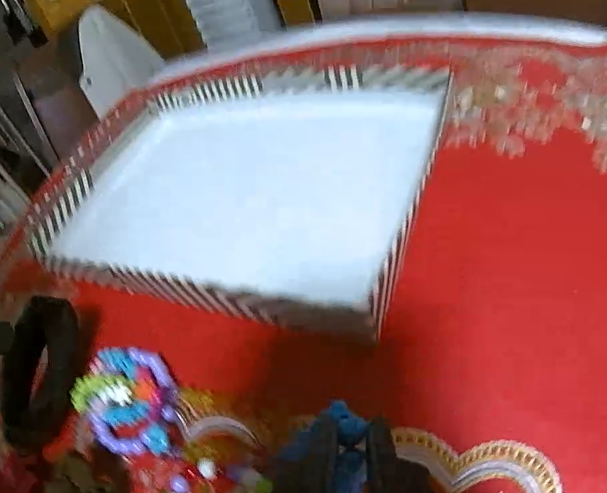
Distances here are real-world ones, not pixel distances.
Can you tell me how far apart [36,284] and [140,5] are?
1.023 meters

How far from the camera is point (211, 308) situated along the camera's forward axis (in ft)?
0.782

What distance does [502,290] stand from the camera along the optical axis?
197 mm

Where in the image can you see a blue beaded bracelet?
(347, 434)

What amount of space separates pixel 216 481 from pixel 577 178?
29.0cm

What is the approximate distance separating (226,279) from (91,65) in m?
0.965

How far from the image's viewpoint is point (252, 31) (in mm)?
1091

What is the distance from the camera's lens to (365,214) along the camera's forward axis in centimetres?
25.8

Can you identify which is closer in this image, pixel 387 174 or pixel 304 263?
pixel 304 263

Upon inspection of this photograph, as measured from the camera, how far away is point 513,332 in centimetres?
17.9

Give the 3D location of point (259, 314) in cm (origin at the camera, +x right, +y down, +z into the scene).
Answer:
(-2.4, 3.6, 21.7)

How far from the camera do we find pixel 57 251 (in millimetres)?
352

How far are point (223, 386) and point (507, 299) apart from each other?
0.519 feet

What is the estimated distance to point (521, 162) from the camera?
257mm

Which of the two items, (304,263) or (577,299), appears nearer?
(577,299)

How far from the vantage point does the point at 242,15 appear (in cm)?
105.2

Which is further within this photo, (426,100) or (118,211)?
(118,211)

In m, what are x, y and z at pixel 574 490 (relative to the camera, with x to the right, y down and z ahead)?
(0.114, 0.098, 0.121)
